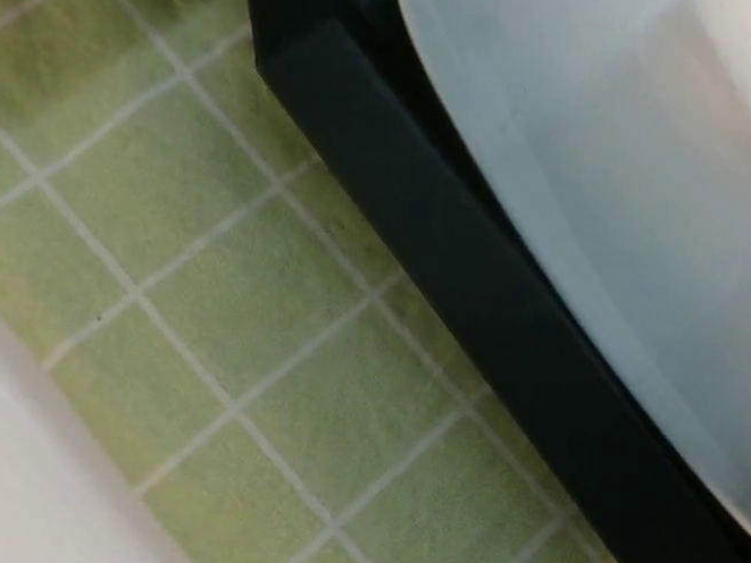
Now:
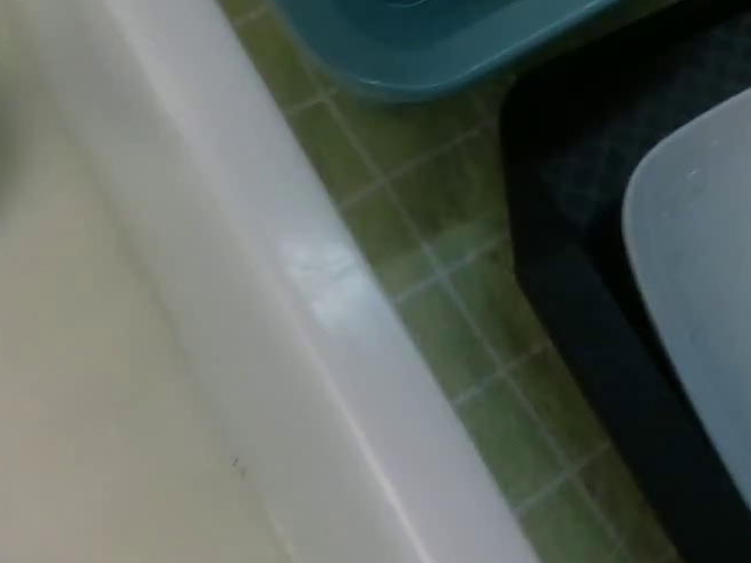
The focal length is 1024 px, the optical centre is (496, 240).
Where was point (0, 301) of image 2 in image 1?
out of view
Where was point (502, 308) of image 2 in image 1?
[267, 107]
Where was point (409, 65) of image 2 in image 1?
out of view
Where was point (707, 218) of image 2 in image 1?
out of view
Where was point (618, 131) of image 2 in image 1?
out of view
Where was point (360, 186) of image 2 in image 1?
out of view
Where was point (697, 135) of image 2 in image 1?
out of view
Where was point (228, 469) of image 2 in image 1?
out of view
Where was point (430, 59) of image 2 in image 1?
out of view
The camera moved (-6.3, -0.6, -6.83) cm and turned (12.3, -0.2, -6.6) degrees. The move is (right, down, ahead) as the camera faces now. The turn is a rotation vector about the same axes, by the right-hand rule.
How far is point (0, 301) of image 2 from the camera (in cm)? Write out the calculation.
Match in image 1: out of view, so can't triangulate
Estimated depth ≈ 31.8 cm
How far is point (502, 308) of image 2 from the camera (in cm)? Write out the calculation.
Match in image 1: (267, 107)
Lens distortion: small
With the camera's turn undone = (267, 107) rotated by (-12.3, 0.2, 6.6) degrees = (276, 302)
Shift in x = 276 - 502 = -226 px
Pixels from centre = 276 - 496 = -220 px
Depth = (focal length × move right - pixels from centre × move ahead) / shift = (1024 × (-6.3) - (-220) × (-6.83)) / (-226) = (-6451.2 - 1502.6) / (-226) = -7953.8 / (-226) = 35.2 cm
